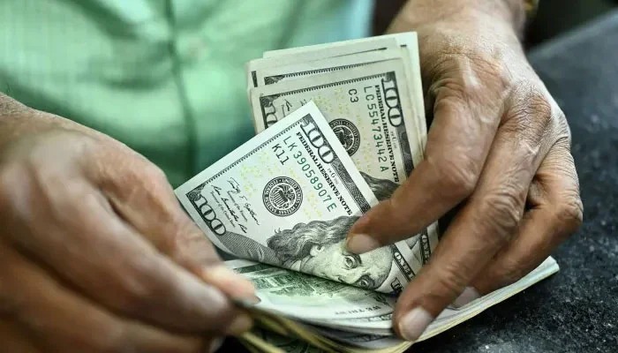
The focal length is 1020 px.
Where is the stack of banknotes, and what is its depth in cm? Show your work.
Location: (321, 194)
Endpoints: (324, 350), (329, 43)
Size in the image = sqrt((329 - 324)^2 + (350 - 43)^2) = 307 px
Physical size: about 12.6 cm
Depth = focal length * physical size / size in the image = 1020 * 12.6 / 307 = 41.9 cm
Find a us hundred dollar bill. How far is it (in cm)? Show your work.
Location: (294, 206)
Endpoints: (214, 163), (418, 269)
Size in the image = sqrt((418 - 214)^2 + (269 - 163)^2) = 230 px
Physical size: about 9.4 cm
Depth = focal length * physical size / size in the image = 1020 * 9.4 / 230 = 41.7 cm
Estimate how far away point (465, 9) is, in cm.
47.0
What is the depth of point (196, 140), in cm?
45.3
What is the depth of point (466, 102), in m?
0.404
